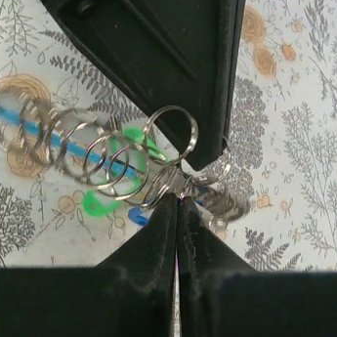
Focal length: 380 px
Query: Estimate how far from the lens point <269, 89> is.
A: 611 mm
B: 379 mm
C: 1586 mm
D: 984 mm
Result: B
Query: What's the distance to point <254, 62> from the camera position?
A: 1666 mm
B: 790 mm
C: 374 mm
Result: C
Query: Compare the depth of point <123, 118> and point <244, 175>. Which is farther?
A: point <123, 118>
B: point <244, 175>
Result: B
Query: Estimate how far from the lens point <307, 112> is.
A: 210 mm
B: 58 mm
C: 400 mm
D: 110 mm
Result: C
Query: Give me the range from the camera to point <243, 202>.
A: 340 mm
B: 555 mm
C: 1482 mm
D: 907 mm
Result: A
